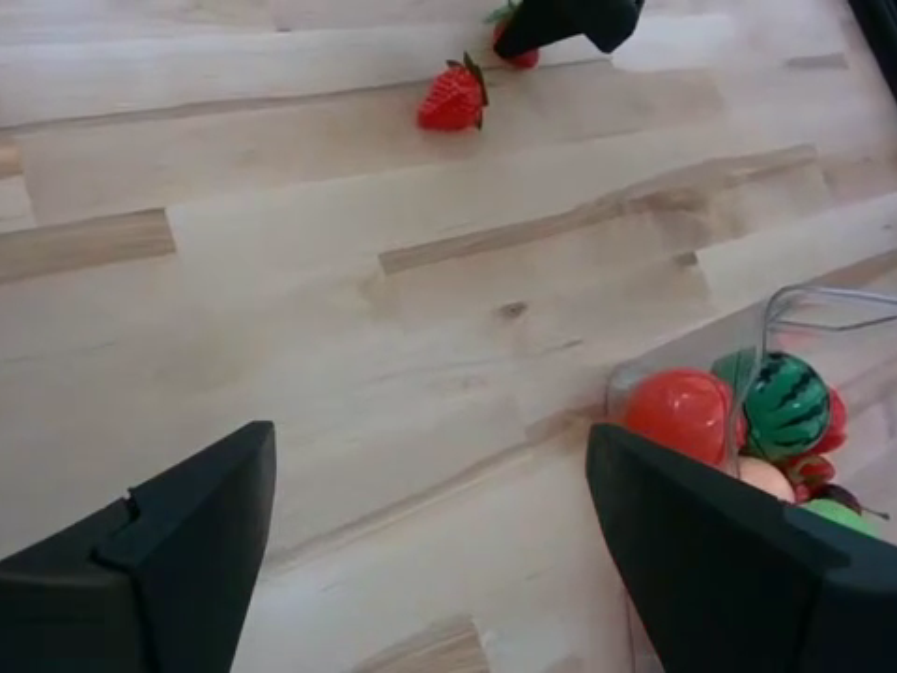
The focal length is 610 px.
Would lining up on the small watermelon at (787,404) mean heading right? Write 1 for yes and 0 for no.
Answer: 1
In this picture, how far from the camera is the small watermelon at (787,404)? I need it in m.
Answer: 0.313
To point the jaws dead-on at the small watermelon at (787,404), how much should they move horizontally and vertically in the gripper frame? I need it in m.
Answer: right: 0.203, then down: 0.082
